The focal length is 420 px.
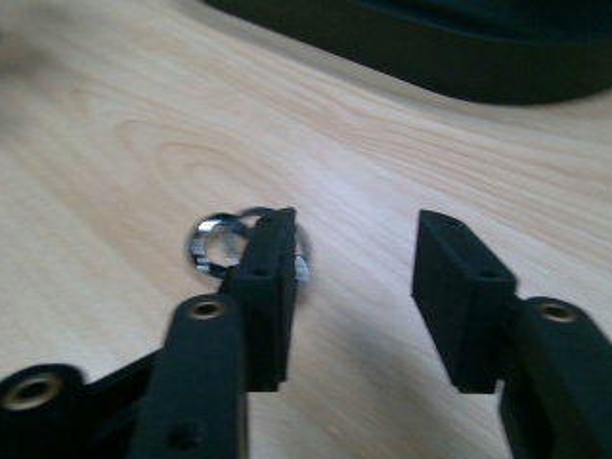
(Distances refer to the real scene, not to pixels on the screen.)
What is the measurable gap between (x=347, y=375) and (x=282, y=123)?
0.113 meters

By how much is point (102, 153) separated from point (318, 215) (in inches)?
4.24

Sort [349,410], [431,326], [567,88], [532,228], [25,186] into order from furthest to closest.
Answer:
[25,186] → [567,88] → [532,228] → [349,410] → [431,326]

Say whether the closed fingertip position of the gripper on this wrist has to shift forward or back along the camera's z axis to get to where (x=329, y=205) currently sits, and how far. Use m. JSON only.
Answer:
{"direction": "forward", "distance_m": 0.046}

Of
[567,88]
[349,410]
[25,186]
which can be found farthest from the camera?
[25,186]

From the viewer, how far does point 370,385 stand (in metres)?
0.120

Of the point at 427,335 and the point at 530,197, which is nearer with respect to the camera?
the point at 427,335

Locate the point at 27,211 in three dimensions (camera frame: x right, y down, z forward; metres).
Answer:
(-0.118, -0.008, 0.179)

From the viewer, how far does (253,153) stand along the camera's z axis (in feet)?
0.583

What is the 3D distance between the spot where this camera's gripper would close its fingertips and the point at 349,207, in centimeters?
4.7

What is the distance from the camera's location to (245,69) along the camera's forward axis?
0.210m

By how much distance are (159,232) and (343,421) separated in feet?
0.319

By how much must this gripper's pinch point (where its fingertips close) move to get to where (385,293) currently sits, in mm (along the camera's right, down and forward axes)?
(13, 12, 23)

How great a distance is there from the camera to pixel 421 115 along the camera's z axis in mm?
175

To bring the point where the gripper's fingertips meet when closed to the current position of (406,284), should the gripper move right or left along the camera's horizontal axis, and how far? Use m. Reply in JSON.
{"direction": "right", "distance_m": 0.020}

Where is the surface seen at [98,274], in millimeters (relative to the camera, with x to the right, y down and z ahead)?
(-76, 17, 155)

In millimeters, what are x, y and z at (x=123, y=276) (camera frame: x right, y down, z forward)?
(-66, 17, 153)

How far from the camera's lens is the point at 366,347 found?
0.126 metres

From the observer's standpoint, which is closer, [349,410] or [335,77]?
[349,410]

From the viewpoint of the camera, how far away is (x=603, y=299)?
0.123 m

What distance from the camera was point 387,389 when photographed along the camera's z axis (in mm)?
119

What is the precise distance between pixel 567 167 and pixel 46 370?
0.168 meters

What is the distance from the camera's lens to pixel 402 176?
6.28 inches

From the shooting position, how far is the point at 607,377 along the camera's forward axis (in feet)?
0.180

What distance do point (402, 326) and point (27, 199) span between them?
0.166 m

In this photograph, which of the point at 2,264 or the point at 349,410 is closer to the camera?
the point at 349,410

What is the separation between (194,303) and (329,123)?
5.01 inches
